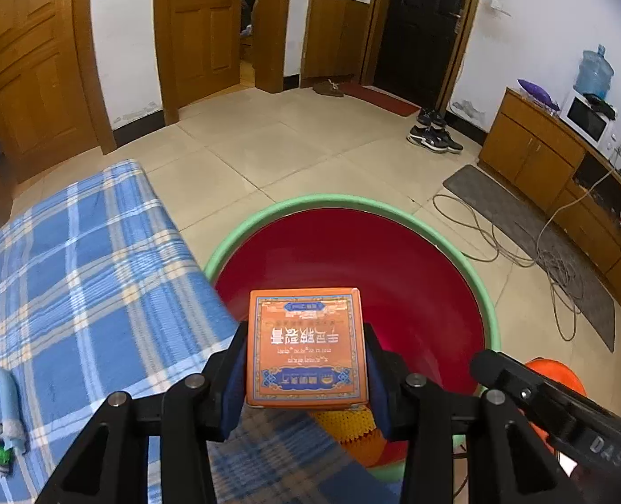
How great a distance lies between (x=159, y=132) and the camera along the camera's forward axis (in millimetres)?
1417

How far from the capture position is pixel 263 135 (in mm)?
1415

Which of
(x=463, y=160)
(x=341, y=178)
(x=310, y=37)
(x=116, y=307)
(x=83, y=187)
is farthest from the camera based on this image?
(x=310, y=37)

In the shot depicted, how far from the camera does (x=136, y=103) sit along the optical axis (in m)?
1.22

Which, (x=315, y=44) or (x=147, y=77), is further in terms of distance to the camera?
(x=315, y=44)

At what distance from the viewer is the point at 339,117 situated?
1.68 meters

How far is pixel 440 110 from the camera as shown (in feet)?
6.38

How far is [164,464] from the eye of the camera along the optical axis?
0.04 metres

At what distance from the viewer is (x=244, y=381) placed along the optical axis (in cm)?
9.1

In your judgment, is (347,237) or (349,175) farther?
(349,175)

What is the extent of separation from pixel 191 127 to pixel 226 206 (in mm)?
835

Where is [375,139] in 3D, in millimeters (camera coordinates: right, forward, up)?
(387, 1518, 678)

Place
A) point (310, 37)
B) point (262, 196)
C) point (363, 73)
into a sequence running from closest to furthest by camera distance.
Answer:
point (262, 196), point (310, 37), point (363, 73)

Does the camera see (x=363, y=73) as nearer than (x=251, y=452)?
No

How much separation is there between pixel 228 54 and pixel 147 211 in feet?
7.54

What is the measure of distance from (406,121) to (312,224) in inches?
76.42

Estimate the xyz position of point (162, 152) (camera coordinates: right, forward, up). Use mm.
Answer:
(-807, 1268, 549)

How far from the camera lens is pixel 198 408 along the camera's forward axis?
2.61 inches

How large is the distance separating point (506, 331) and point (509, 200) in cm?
93.7

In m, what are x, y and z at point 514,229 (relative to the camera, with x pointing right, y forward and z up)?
(1.060, 1.129, 0.125)

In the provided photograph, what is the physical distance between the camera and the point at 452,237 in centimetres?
103.2

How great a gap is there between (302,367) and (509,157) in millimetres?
1793

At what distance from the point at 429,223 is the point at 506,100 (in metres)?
0.99
